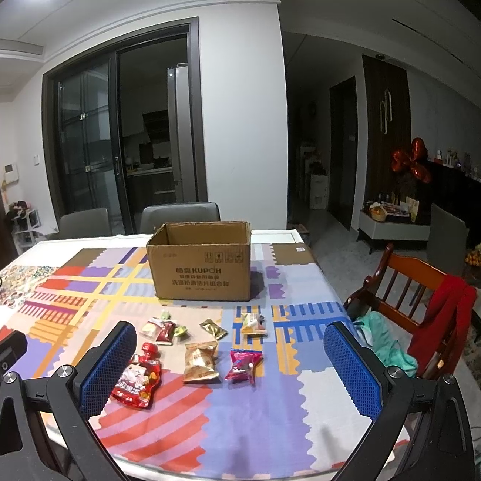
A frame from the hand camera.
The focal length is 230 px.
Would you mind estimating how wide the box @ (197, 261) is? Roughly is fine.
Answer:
23 cm
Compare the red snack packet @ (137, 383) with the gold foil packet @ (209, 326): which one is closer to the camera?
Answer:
the red snack packet
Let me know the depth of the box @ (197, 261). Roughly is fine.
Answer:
49 cm
